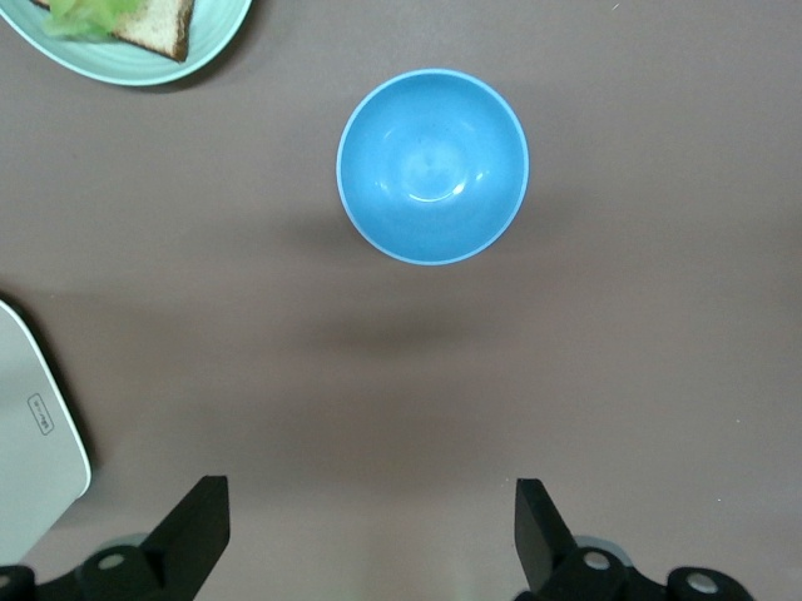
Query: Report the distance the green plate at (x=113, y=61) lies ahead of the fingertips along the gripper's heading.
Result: About 0.205 m.
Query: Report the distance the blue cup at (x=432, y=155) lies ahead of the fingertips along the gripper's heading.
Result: About 0.223 m.
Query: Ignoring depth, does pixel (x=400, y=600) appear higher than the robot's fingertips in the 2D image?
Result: No.
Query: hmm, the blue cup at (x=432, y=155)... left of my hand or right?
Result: Right.
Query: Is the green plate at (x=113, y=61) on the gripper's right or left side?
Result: Left.
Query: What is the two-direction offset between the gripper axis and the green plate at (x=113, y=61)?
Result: 0.201 m to the left; 0.222 m up.
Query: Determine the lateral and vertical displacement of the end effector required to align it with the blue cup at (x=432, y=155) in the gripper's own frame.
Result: 0.031 m to the right; 0.159 m up.
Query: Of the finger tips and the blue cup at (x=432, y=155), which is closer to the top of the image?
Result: The blue cup at (x=432, y=155).
